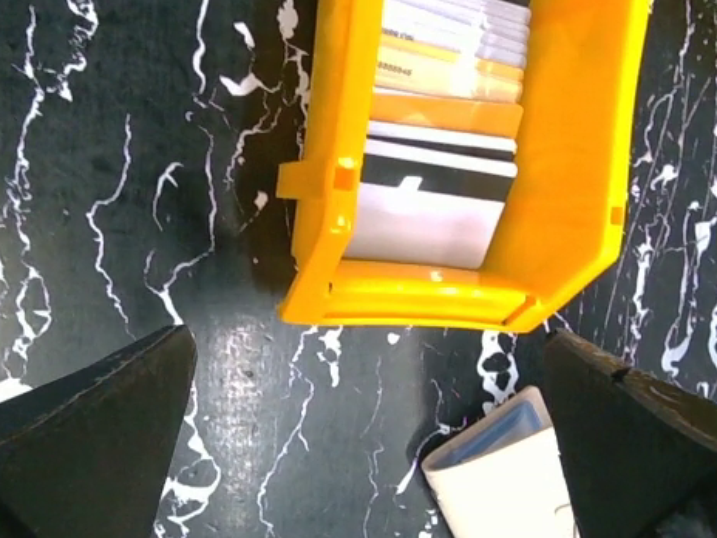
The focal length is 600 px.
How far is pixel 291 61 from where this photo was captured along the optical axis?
0.839 ft

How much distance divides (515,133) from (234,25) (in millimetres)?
129

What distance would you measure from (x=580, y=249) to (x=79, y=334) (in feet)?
0.660

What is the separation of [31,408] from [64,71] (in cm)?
17.5

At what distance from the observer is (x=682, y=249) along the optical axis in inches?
13.88

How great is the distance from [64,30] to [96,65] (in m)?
0.016

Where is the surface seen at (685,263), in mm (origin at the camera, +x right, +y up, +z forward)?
(196, 3, 355)

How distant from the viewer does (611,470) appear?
104 mm

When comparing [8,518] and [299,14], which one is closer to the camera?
[8,518]

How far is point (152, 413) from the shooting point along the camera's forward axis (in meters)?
0.124

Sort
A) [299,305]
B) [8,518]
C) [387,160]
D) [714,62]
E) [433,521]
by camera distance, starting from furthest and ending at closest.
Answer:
1. [714,62]
2. [433,521]
3. [387,160]
4. [299,305]
5. [8,518]

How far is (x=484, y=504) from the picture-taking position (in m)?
0.289

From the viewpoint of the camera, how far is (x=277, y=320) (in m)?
0.266

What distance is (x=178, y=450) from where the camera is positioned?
0.843 feet

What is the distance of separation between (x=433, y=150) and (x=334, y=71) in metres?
0.070

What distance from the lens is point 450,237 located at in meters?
0.276

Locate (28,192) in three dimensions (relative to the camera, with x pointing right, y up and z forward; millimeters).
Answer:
(-123, 29, 226)

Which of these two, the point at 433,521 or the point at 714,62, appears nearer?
the point at 433,521

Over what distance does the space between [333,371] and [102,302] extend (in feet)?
0.339

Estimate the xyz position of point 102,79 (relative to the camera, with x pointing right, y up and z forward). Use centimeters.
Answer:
(-9.8, 7.2, 23.0)

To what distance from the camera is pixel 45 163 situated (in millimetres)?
226

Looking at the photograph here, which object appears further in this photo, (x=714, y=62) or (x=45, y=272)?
(x=714, y=62)

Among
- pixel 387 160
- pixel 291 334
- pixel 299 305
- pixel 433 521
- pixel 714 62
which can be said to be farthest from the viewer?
pixel 714 62
